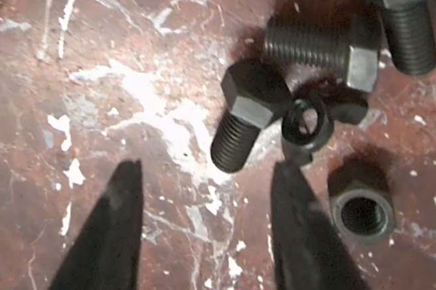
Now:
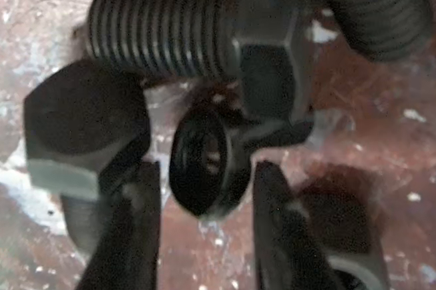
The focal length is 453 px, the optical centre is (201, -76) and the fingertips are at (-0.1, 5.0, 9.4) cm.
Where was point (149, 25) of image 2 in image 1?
[302, 37]
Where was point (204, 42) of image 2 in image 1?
[330, 50]
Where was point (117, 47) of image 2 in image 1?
[283, 47]
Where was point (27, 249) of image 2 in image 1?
[158, 181]
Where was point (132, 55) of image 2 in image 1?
[290, 53]
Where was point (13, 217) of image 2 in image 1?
[158, 155]
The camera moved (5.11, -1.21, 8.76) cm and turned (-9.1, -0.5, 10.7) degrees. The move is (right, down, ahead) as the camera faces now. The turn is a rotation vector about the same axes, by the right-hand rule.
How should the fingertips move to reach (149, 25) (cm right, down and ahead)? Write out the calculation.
In image 1: (302, 37)
Lens distortion: small
Corrected for the turn = (302, 37) rotated by (9.1, 0.5, -10.7) degrees = (316, -57)
Disparity in x = 316 − 149 = 167 px
Pixels from centre = 316 − 201 = 115 px
Depth = (focal length × move right − pixels from centre × move ahead) ÷ disparity = (453 × 5.11 − 115 × 8.76) ÷ 167 = (2314.83 − 1007.4) ÷ 167 = 1307.43 ÷ 167 = 7.8 cm
Right of the camera = (x − centre x) × depth ÷ focal length = (149 − 201) × 7.8 ÷ 453 = -0.9 cm
Down from the camera = (y − centre y) × depth ÷ focal length = (25 − (-76)) × 7.8 ÷ 453 = 1.7 cm
Offset = (right, down, depth) − fingertips = (-0.9, 1.7, 7.8) − (-0.1, 5.0, 9.4) = (-0.8, -3.3, -1.6) cm
Between the fingers? no
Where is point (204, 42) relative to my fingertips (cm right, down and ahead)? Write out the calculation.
In image 1: (330, 50)
Lens distortion: small
Corrected for the turn = (330, 50) rotated by (9.1, 0.5, -10.7) degrees = (345, -50)
Disparity in x = 345 − 204 = 141 px
Pixels from centre = 345 − 201 = 144 px
Depth = (focal length × move right − pixels from centre × move ahead) ÷ disparity = (453 × 5.11 − 144 × 8.76) ÷ 141 = (2314.83 − 1261.44) ÷ 141 = 1053.39 ÷ 141 = 7.5 cm
Right of the camera ≈ 0.1 cm
Down from the camera ≈ 1.8 cm
Offset = (right, down, depth) − fingertips = (0.1, 1.8, 7.5) − (-0.1, 5.0, 9.4) = (0.2, -3.2, -1.9) cm
Between the fingers? no
